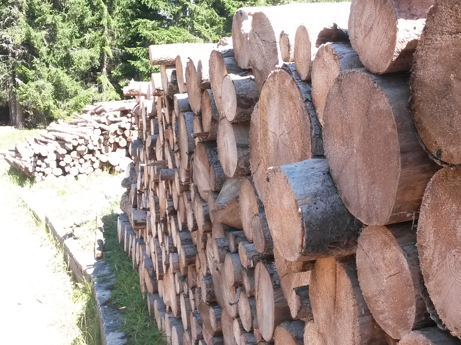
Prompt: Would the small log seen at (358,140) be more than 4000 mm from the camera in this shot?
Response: no

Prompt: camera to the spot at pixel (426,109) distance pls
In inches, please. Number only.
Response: 72.6

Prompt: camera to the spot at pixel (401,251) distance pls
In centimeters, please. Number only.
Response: 205.7

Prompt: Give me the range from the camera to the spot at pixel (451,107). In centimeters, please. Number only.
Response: 175.9

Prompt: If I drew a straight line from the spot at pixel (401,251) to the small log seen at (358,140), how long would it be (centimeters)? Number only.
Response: 32.3

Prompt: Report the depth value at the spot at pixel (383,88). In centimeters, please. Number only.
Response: 198.4

